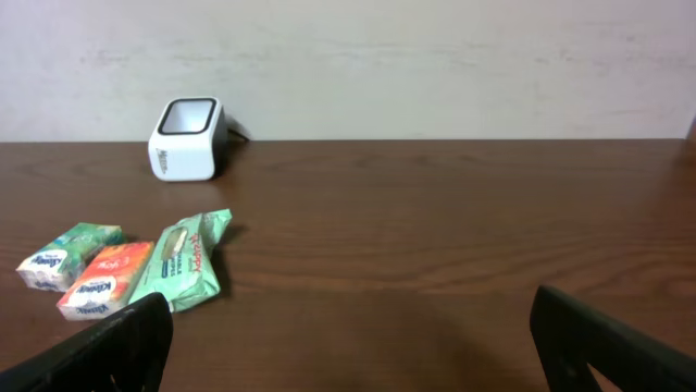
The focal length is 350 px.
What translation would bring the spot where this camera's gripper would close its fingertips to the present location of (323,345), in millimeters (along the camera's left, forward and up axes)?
(16, 171, -79)

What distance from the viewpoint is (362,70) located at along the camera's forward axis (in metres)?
0.545

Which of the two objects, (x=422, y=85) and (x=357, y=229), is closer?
(x=357, y=229)

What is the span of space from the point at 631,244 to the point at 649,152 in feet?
0.883

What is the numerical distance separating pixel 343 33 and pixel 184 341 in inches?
17.58

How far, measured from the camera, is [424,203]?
43.0cm

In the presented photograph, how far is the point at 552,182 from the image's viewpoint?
0.461 meters

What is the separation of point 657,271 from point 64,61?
0.818 meters

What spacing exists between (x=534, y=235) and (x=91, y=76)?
681 mm

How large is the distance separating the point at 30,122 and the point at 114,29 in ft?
0.821

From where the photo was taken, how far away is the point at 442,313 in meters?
0.287

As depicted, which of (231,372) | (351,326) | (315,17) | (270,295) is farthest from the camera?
(315,17)

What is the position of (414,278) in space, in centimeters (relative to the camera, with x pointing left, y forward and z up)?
(-6.4, 32.2, -7.6)

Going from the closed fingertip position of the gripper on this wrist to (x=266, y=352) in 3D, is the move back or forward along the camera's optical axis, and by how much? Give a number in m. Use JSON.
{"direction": "forward", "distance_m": 0.167}

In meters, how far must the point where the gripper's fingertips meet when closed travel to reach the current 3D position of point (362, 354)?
0.183

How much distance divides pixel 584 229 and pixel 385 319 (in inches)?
9.87

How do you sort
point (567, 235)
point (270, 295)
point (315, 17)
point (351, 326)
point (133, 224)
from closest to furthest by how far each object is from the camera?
point (351, 326) → point (270, 295) → point (567, 235) → point (133, 224) → point (315, 17)

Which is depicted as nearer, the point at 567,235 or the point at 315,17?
the point at 567,235

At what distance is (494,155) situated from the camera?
1.762 feet

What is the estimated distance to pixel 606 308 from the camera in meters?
0.285

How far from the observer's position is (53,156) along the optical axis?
589 mm

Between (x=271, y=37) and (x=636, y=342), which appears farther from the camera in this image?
(x=271, y=37)

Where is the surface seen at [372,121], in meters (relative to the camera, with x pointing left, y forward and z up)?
(-0.046, 0.586, 0.121)

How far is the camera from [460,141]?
1.922 ft

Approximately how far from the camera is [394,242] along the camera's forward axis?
36.8 cm

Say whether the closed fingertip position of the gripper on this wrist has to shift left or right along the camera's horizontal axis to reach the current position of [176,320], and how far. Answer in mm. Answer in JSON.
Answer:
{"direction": "left", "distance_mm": 139}

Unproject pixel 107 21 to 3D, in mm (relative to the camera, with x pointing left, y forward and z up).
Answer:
(356, 523, 259)
